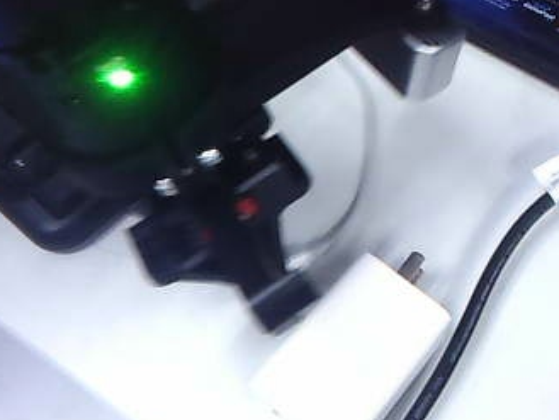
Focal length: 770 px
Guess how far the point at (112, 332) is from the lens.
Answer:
32.6 centimetres
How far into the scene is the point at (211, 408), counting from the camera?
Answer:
30.9 centimetres
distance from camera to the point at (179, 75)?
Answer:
21.6 centimetres
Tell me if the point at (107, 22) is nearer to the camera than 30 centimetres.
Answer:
yes
